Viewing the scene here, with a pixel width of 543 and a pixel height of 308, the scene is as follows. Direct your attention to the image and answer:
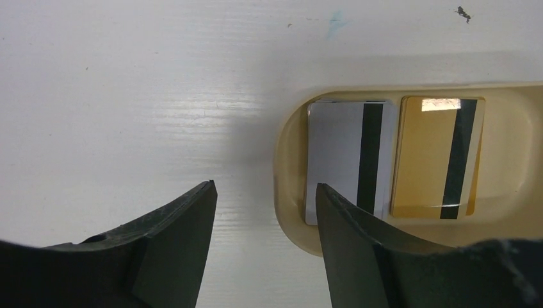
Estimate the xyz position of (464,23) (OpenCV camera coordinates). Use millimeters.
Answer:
(127, -89, 184)

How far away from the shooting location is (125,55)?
18.7 centimetres

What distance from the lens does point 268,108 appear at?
0.637ft

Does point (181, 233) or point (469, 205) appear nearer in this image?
point (181, 233)

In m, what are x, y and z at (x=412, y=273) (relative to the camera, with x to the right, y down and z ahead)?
(0.024, 0.020, 0.047)

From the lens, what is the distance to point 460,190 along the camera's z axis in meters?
0.203

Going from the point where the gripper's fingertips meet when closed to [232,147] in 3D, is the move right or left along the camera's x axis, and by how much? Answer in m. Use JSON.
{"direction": "left", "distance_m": 0.026}

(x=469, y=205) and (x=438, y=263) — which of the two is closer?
(x=438, y=263)

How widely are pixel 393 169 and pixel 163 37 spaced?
18.4 cm

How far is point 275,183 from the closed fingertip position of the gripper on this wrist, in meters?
0.054

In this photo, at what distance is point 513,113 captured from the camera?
196 millimetres

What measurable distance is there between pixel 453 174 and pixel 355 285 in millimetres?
165

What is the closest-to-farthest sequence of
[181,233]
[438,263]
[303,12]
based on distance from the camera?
[438,263] < [181,233] < [303,12]

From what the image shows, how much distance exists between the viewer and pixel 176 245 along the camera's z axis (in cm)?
9.1

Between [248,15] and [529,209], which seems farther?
[529,209]

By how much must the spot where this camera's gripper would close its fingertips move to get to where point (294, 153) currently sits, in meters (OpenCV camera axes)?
(0.019, -0.020, 0.047)

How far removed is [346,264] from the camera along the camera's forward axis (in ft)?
0.277

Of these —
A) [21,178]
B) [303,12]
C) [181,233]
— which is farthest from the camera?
[21,178]

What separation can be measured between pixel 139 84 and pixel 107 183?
0.253ft

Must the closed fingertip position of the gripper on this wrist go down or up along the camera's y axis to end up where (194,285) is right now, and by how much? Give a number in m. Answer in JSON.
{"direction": "down", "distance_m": 0.035}

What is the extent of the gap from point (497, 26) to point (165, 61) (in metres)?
0.225

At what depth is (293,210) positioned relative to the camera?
207 mm

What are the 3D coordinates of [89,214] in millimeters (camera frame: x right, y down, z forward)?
(-141, 43, 209)

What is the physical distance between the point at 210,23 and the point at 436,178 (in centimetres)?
19.1

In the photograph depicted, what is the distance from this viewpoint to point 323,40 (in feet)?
0.610

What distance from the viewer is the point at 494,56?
188mm
